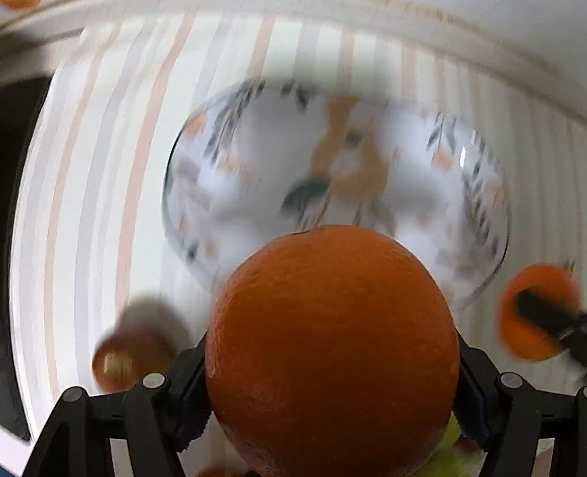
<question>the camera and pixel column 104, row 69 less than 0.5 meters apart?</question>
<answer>Yes.</answer>
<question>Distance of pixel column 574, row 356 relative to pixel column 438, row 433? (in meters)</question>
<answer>They're about 0.081 meters apart.</answer>
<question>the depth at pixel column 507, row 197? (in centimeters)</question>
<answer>26.7 centimeters or so.</answer>
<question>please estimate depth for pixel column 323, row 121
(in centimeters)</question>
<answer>It's roughly 24.3 centimeters from the lens.</answer>
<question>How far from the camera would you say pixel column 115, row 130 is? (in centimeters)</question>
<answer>24.0 centimeters from the camera.</answer>
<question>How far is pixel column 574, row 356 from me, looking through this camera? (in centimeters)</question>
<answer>Its depth is about 8.3 centimeters.</answer>
